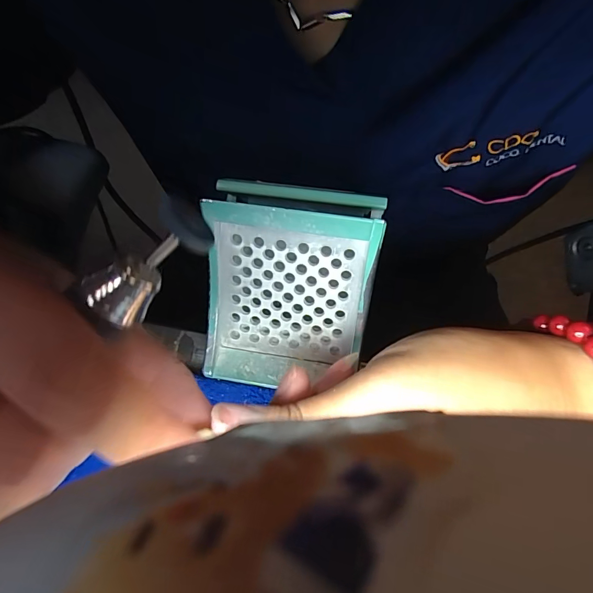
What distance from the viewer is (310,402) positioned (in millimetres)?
127

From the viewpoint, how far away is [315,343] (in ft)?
0.640

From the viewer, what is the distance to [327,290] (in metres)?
0.182

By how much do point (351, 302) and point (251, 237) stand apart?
0.175ft

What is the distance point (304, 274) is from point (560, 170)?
0.622 feet

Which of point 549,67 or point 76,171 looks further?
point 76,171

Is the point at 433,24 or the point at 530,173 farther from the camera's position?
the point at 530,173

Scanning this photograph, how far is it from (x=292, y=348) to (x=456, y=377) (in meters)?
0.095

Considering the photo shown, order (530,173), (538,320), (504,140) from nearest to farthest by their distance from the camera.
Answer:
(538,320) < (504,140) < (530,173)

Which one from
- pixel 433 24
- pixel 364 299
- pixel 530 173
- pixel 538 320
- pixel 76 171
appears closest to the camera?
pixel 538 320

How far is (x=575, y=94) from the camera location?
0.681ft

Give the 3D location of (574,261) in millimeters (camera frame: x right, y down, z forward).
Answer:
(136, -17, 196)

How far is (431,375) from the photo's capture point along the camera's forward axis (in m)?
0.118

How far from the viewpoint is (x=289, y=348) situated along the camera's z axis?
199mm

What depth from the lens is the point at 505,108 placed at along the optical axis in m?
0.218

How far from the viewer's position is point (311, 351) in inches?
7.76

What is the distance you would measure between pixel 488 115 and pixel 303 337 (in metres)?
0.160

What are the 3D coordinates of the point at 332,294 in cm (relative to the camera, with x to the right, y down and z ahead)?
(1.6, -0.1, 18.2)

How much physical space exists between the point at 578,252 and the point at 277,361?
15.5 cm

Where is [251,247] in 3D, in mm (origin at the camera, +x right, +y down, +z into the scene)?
(-20, -22, 178)

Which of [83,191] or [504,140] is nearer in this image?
[504,140]

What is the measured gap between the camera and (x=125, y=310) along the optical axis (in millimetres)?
104

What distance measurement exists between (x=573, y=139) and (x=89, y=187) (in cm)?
33.6
